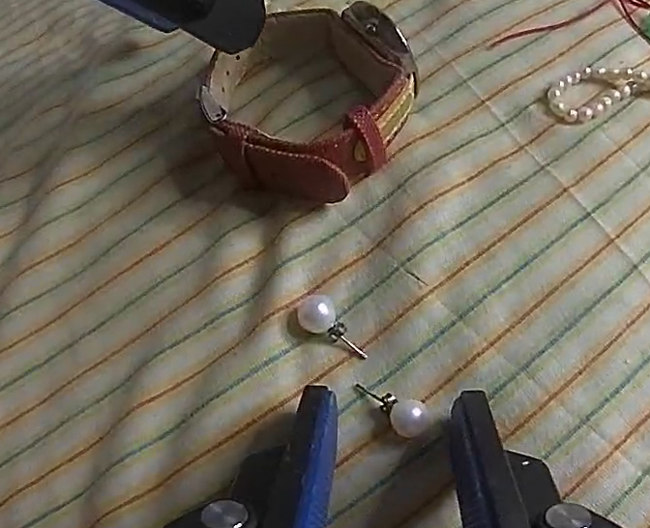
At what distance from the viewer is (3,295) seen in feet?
0.499

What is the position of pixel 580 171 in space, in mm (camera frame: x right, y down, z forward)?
(68, -25, 147)

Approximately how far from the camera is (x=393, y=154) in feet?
0.512

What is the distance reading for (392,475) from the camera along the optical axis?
12.0 cm

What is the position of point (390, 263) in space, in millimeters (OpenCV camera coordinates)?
(16, 0, 142)

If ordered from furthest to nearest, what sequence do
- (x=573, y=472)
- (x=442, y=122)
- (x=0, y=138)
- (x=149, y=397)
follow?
1. (x=0, y=138)
2. (x=442, y=122)
3. (x=149, y=397)
4. (x=573, y=472)

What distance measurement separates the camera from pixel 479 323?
13.2 centimetres

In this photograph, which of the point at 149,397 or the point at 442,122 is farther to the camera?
the point at 442,122

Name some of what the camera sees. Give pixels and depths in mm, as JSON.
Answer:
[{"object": "watch", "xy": [317, 103], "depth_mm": 167}, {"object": "pearl earring", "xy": [407, 418], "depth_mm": 125}]

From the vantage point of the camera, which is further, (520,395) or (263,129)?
(263,129)

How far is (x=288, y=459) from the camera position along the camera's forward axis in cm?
9.4

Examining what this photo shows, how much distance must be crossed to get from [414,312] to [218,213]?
0.190 ft

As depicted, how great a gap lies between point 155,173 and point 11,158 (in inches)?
2.26

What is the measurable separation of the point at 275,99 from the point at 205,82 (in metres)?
0.022

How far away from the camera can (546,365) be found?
125 millimetres

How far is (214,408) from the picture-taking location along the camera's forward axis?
0.431 feet

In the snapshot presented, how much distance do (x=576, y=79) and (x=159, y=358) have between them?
0.141 metres

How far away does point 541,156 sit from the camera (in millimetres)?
151
